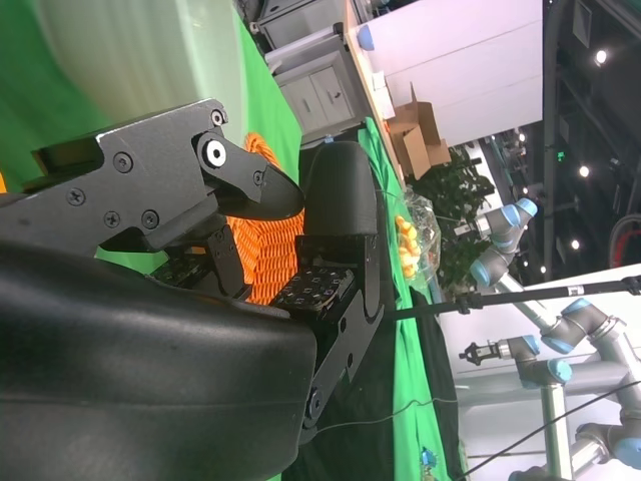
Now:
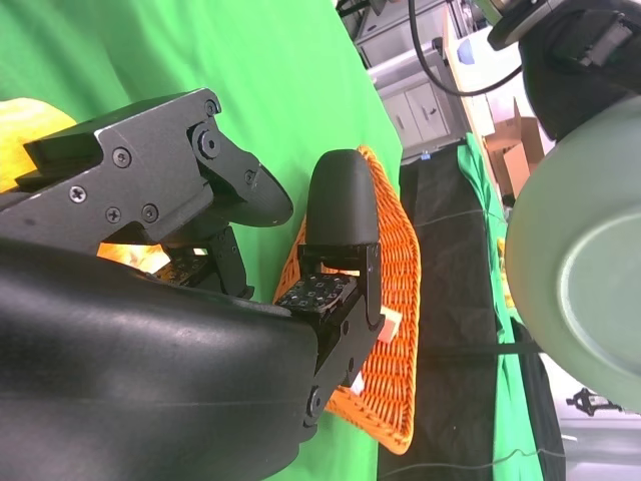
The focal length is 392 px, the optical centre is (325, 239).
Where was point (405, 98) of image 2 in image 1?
[310, 82]
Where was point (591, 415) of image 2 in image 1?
[478, 365]
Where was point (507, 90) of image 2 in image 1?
[405, 76]
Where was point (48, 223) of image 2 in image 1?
on the gripper
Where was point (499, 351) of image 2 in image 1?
[398, 316]
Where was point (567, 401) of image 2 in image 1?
[459, 355]
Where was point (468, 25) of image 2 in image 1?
[367, 11]
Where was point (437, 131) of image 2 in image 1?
[342, 115]
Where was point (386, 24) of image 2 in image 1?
[288, 5]
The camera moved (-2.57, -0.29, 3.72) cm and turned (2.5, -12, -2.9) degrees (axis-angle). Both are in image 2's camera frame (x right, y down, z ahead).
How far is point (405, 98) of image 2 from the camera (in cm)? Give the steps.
In image 1: (310, 82)
Lens distortion: small
With the camera's turn undone = (310, 82) rotated by (-2.5, 12, 2.9) degrees = (400, 101)
Shift in x = 400 − 405 = -5 px, too small to triangulate
Depth by eye ≈ 230.2 cm
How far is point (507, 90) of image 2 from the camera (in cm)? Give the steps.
In image 1: (405, 76)
Lens distortion: small
With the camera's turn undone = (405, 76) rotated by (-2.5, 12, 2.9) degrees = (502, 92)
Shift in x = 502 − 507 = -5 px, too small to triangulate
Depth by eye ≈ 239.2 cm
